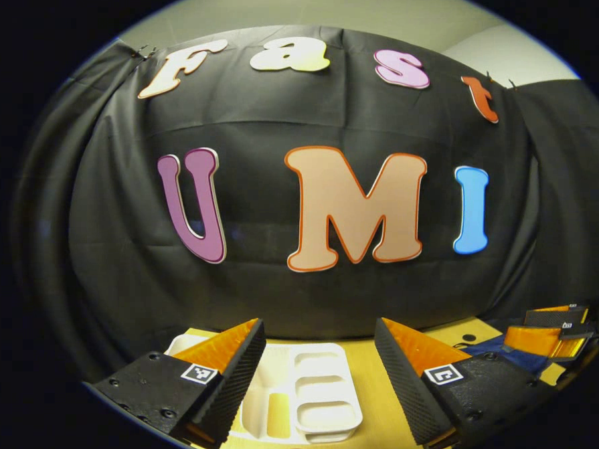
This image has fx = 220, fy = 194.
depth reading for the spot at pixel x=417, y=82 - 0.417 m
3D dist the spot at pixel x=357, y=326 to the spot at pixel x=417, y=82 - 0.808 m
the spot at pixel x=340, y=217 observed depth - 0.436 m
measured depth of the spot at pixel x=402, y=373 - 0.069 m
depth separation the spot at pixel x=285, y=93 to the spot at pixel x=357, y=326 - 0.095 m
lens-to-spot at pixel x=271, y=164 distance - 0.416 m
